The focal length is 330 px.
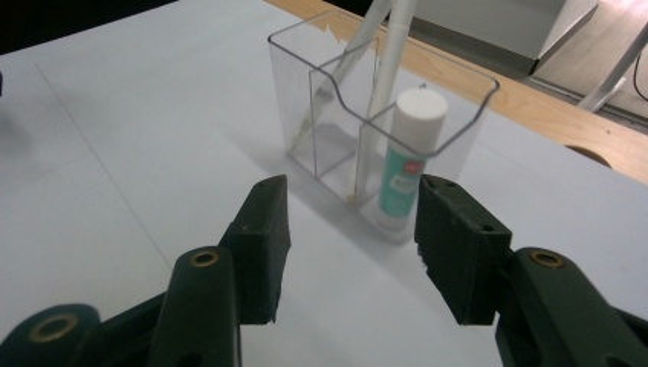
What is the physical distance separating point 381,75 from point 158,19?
0.398 m

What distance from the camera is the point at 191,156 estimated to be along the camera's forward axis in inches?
11.20

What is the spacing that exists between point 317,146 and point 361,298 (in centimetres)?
10.5

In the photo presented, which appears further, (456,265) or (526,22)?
(526,22)

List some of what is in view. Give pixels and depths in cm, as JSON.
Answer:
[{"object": "glue stick", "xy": [411, 153], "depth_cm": 16.3}]

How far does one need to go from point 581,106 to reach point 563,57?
1.428ft

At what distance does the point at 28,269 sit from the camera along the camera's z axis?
218 millimetres

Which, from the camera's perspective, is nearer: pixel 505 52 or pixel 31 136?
pixel 31 136

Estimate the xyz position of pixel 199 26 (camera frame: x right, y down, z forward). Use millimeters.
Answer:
(-165, -208, 440)

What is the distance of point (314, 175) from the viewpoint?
26.3 centimetres

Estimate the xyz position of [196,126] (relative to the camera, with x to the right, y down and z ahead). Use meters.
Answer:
(-0.119, -0.053, 0.310)

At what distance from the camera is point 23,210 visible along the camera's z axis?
250 millimetres

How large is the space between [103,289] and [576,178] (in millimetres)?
351

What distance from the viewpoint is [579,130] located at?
0.327 meters

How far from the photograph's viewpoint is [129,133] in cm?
30.5

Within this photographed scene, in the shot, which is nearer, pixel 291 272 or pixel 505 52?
pixel 291 272

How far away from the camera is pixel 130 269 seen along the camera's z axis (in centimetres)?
21.6

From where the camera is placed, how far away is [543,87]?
1417 mm
